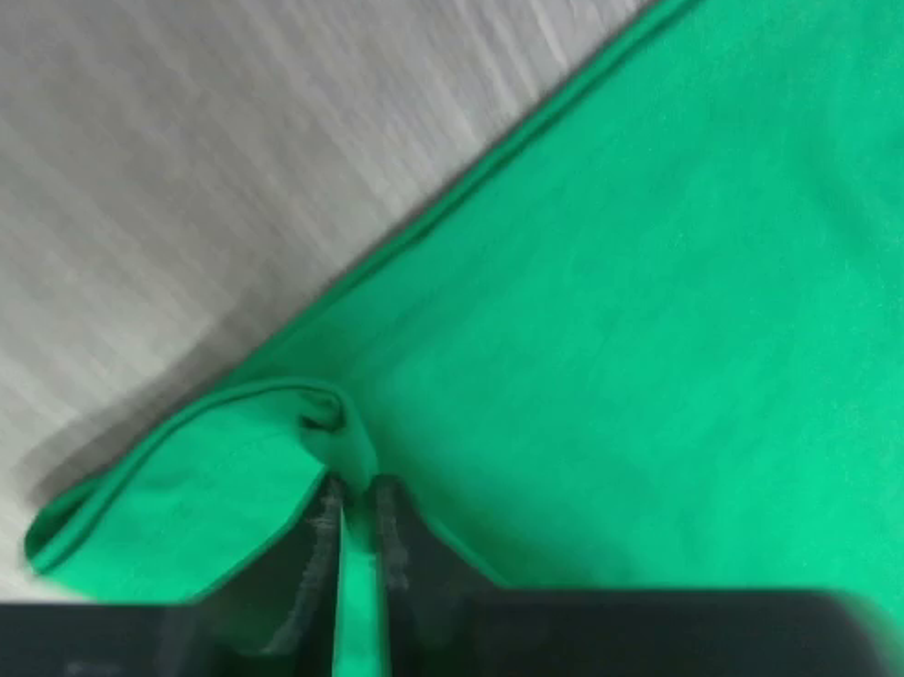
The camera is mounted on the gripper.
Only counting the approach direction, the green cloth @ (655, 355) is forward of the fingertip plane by 0.054 m.
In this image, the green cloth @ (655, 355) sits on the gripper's right.
